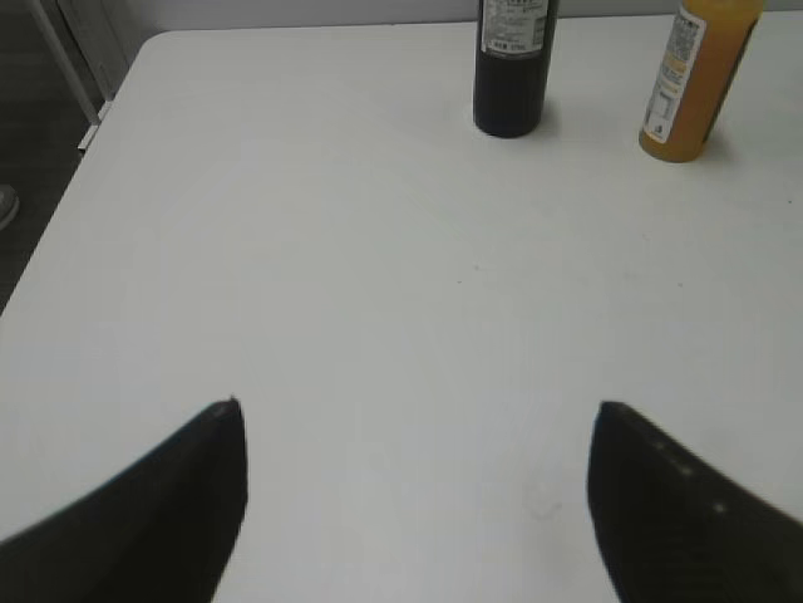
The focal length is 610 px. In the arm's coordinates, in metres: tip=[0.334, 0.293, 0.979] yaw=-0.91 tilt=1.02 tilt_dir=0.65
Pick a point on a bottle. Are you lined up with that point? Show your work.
Bottle: at (712, 30)
Going straight down, the gripper lands: below the picture
Gap right in the picture ≈ 0.186 m
Gap up in the picture ≈ 0.314 m
Picture right, in the arm's axes = (cos(yaw), sin(yaw)) = (cos(-0.91), sin(-0.91)) = (0.614, -0.790)
Picture up, in the arm's axes = (-sin(yaw), cos(yaw)) = (0.790, 0.614)
Move = gap right * picture right + gap up * picture up = 0.186 * (0.614, -0.790) + 0.314 * (0.790, 0.614) = (0.362, 0.046) m
Target = tip + move = (0.334, 0.293) + (0.362, 0.046) = (0.696, 0.339) m
Length of the move = sqrt(0.362^2 + 0.046^2) = 0.365 m
Lined up (within 0.02 m)? 0.365 >= 0.02, so no
